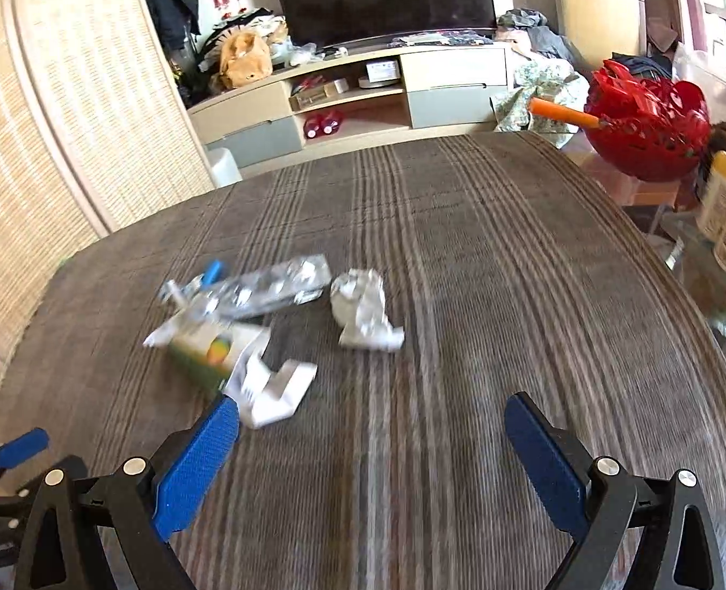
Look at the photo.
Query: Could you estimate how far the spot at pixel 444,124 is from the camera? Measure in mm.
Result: 1306
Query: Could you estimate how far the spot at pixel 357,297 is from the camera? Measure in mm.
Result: 227
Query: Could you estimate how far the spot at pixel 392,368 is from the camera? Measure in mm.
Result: 205
